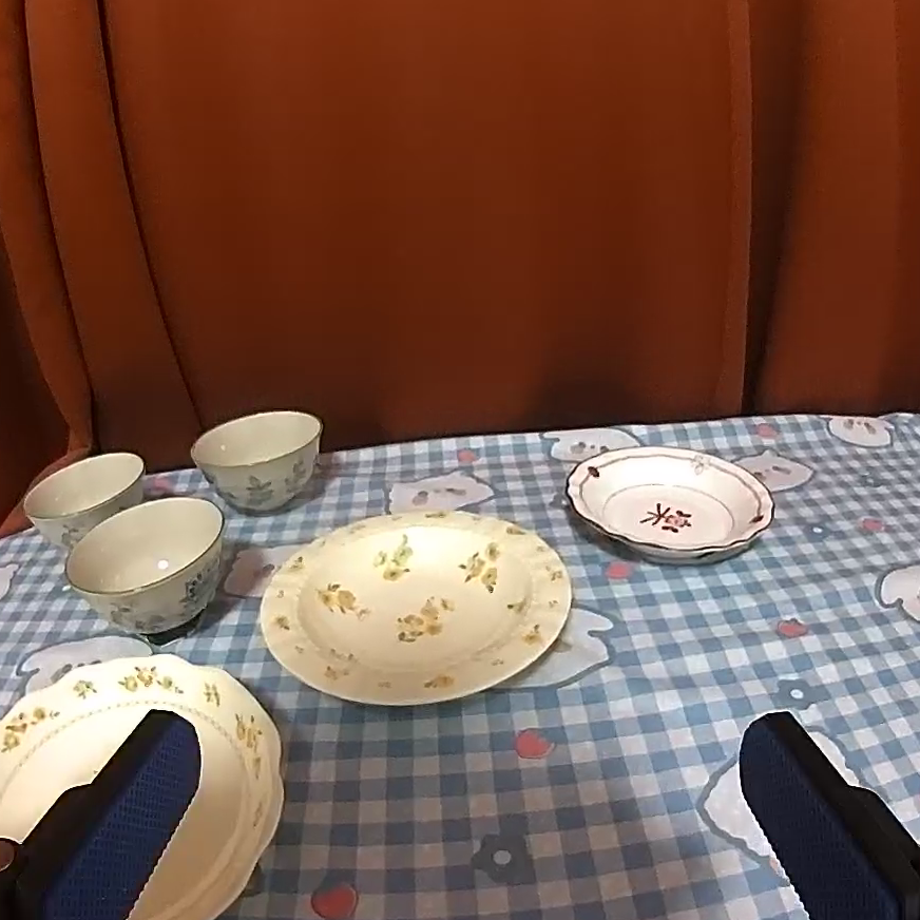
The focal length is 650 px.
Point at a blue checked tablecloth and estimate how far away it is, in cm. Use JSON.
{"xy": [686, 707], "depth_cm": 36.1}
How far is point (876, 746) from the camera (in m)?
0.32
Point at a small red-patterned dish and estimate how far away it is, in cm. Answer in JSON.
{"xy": [670, 506], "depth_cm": 54.2}
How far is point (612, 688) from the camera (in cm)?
38.0
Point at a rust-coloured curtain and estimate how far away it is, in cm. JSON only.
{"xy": [475, 148], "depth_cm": 51.6}
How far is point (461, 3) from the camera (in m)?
0.43
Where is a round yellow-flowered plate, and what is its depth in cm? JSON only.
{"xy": [414, 607], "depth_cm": 45.0}
